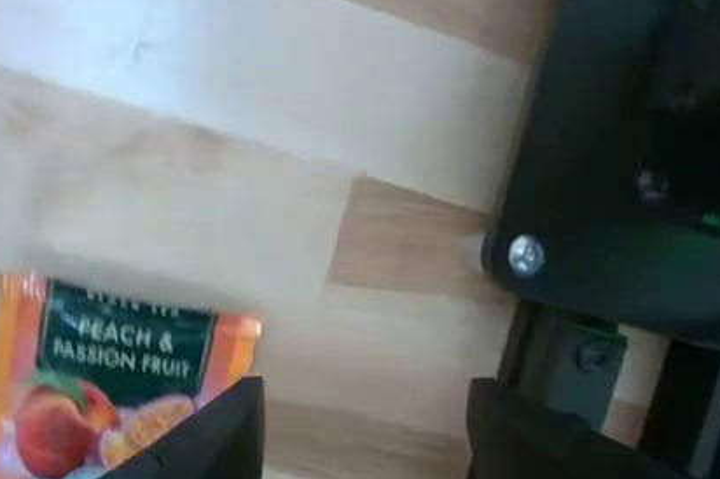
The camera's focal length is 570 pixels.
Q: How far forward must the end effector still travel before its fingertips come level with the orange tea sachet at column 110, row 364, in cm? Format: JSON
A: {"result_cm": 3.7}
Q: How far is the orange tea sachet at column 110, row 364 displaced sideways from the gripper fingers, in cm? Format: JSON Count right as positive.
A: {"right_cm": -6.3}
